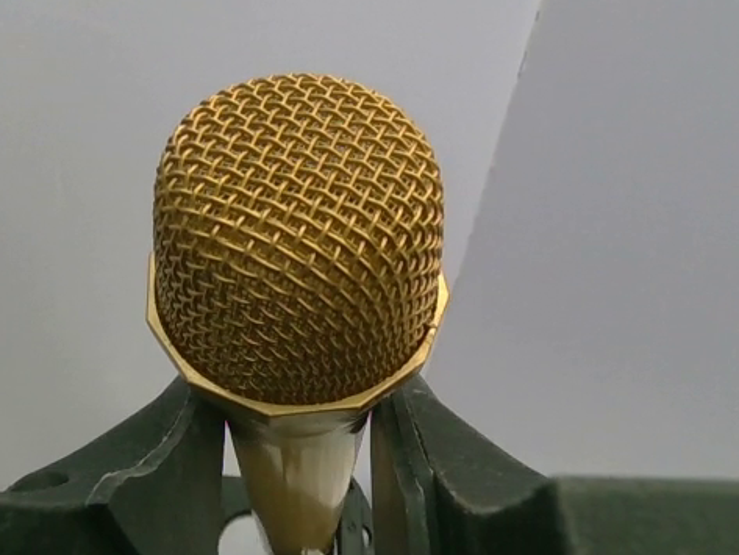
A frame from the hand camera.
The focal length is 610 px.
(1) What depth would a depth sensor at the camera report for point (653, 280) in millimetres? Just the number.
Solution: 574
(2) What depth would a depth sensor at the camera report for point (542, 299) in millimetres? Just the number.
Solution: 636
(3) What depth would a depth sensor at the camera report for point (94, 375) in millimetres? Just the number.
Solution: 320
